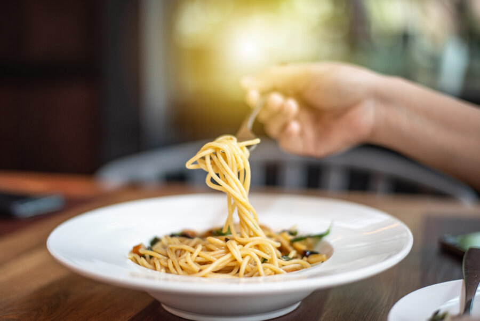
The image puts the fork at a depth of 0.636 m.
